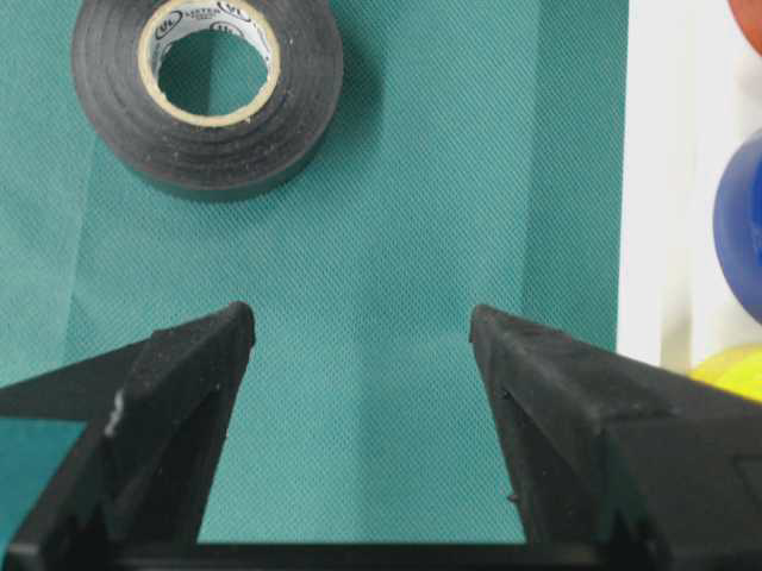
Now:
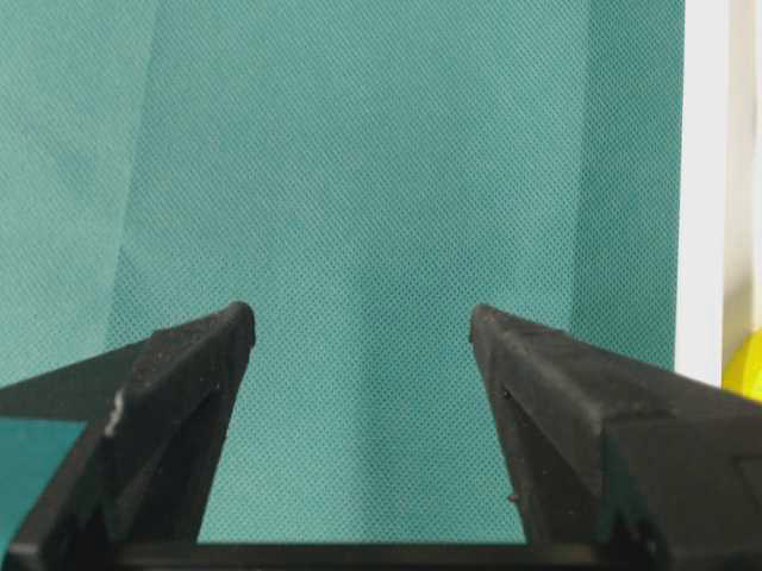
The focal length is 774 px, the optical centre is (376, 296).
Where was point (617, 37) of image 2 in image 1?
[561, 83]
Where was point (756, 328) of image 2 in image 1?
[696, 363]
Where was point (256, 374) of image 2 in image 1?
hidden
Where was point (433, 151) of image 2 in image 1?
[384, 196]
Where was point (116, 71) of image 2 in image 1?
[66, 118]
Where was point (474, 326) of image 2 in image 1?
on the gripper
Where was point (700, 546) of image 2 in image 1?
on the gripper
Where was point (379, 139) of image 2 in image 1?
[330, 184]
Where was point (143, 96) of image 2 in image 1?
[94, 143]
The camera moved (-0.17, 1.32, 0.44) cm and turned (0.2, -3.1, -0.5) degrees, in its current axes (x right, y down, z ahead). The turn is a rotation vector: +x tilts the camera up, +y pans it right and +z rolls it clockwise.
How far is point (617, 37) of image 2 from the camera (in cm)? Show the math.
Same point in image 1: (561, 83)
Lens distortion: small
Without the rotation = (561, 83) rotated by (-0.2, 3.1, 0.5) degrees = (608, 85)
Parallax in y = 85 - 37 = 48 px
Pixels from centre = 85 - 296 = -211 px
Depth = (focal length * move down - pixels from centre * move ahead) / parallax = (774 * 1.32 - (-211) * 0.44) / 48 = (1021.68 - (-92.84)) / 48 = 1114.52 / 48 = 23.2 cm
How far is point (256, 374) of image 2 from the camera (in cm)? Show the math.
Same point in image 1: hidden, so can't triangulate
Depth ≈ 21.0 cm
